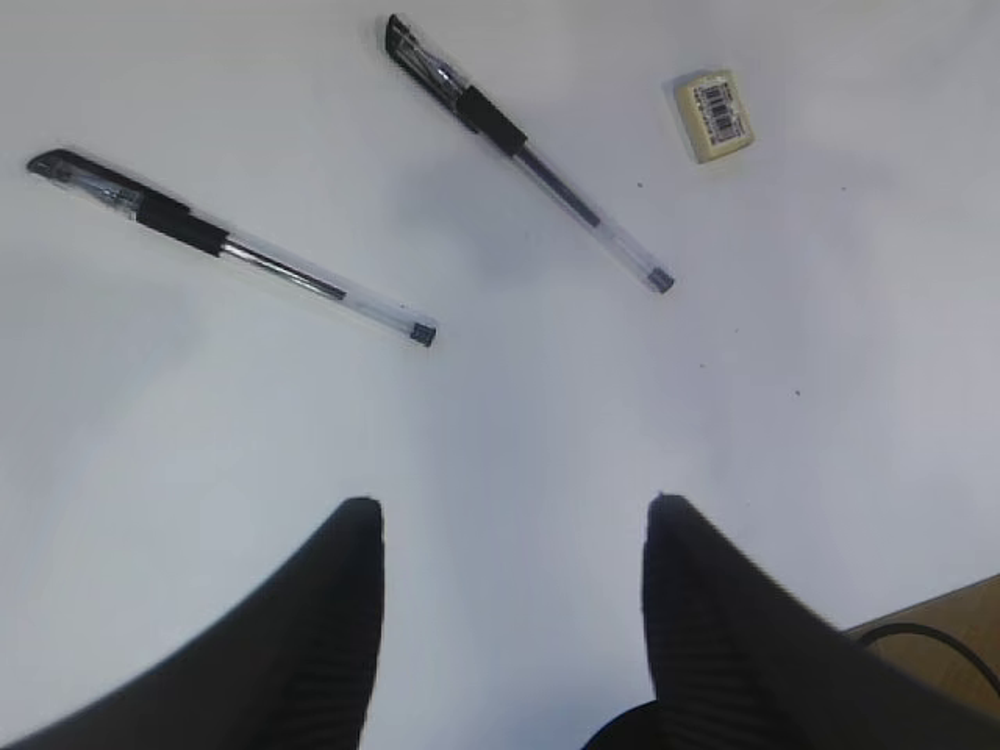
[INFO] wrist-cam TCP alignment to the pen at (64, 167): Left by 15.4 cm, then up by 3.5 cm.
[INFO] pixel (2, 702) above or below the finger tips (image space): Below.
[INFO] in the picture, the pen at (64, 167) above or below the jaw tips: Above.
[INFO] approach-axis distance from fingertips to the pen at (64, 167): 17.0 cm.
